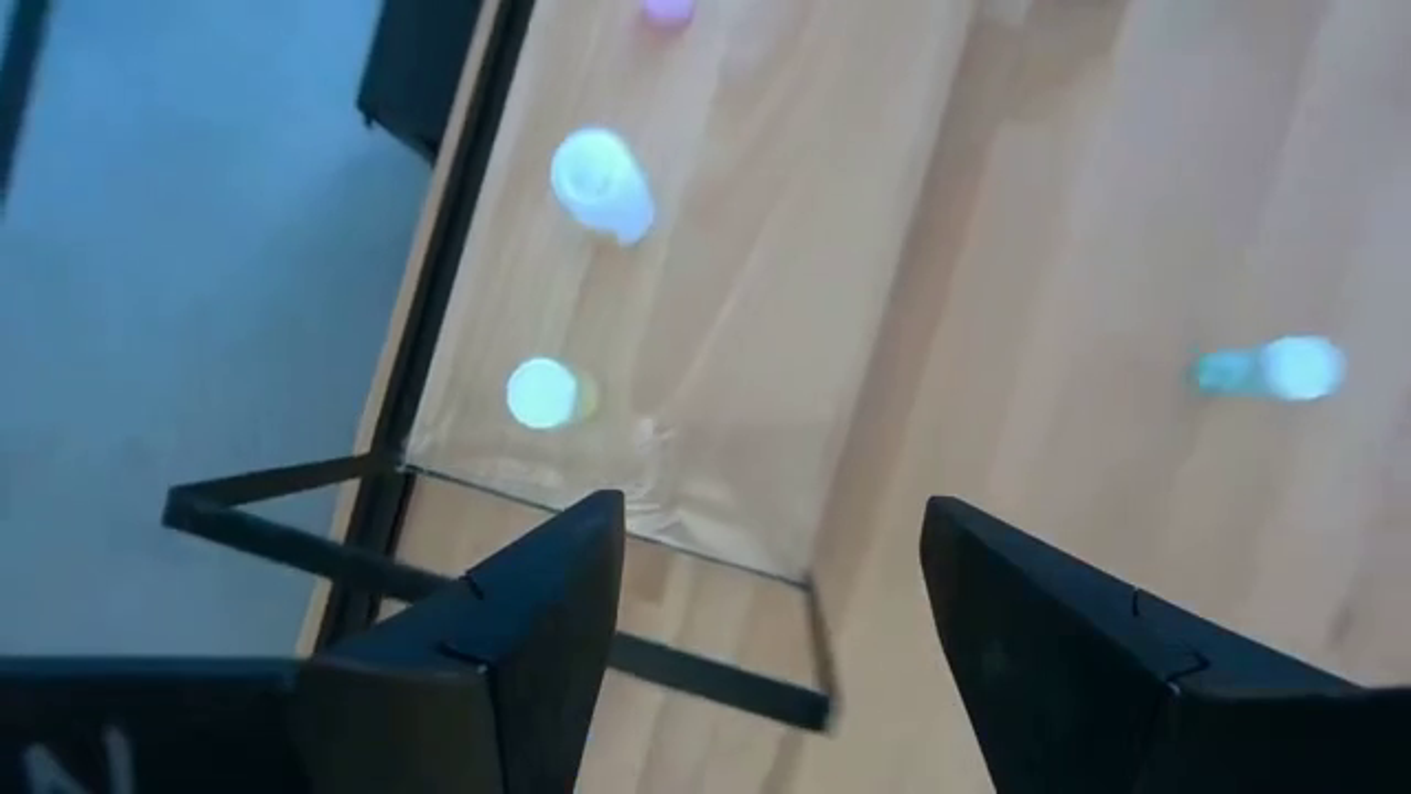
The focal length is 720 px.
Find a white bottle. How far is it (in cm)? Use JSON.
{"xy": [596, 173], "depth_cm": 27.3}
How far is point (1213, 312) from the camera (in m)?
0.359
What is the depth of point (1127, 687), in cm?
6.0
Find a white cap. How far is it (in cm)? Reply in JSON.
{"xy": [541, 389], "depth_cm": 27.1}
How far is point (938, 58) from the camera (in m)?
0.320
